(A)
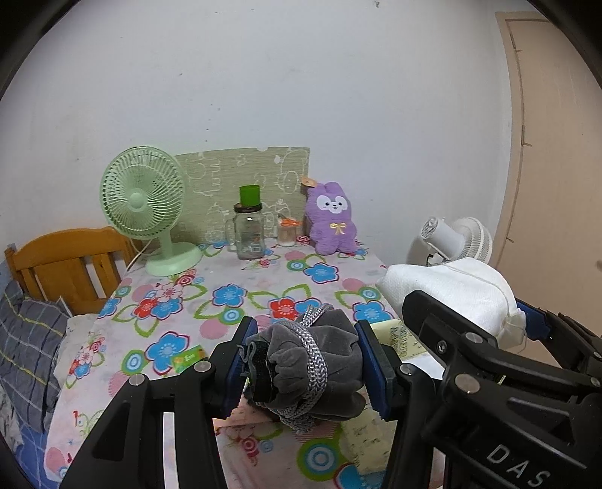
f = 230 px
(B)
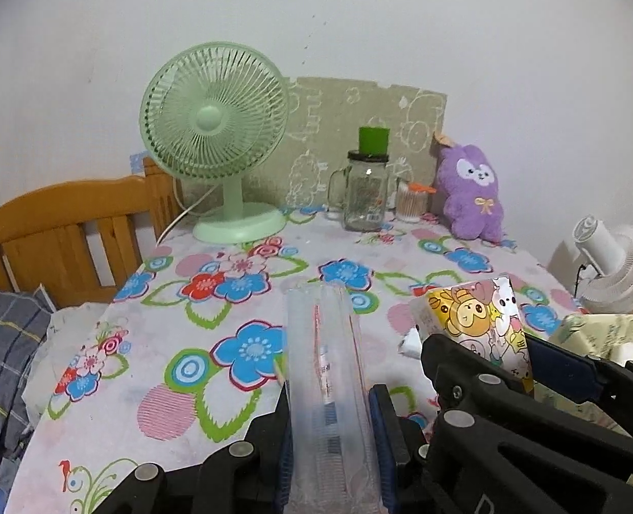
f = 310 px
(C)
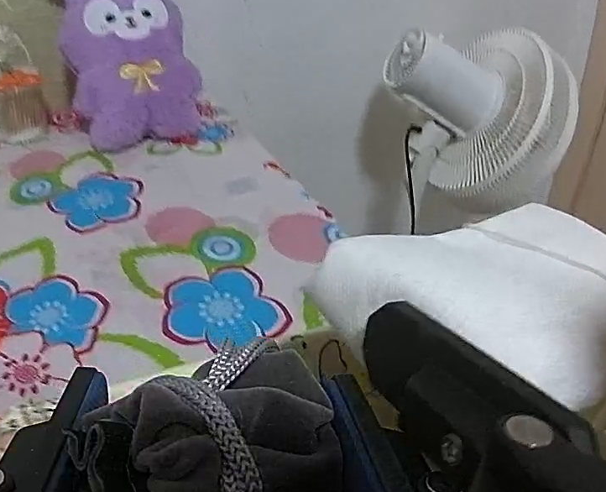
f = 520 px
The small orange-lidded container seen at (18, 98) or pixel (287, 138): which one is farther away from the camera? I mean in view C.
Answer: Pixel (287, 138)
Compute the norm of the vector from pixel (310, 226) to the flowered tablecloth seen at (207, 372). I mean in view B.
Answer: 0.372 m
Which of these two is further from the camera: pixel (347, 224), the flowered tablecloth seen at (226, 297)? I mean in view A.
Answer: Pixel (347, 224)
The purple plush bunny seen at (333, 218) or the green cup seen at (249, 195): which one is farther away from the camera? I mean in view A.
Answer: The purple plush bunny
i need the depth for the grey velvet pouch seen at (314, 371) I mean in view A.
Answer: 0.077 m
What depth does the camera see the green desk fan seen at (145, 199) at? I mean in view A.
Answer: 0.390 m
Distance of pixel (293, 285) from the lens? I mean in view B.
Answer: 0.405 m
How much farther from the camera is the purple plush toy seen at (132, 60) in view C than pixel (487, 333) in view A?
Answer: 0.421 m
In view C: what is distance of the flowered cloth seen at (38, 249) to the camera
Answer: 0.363 m
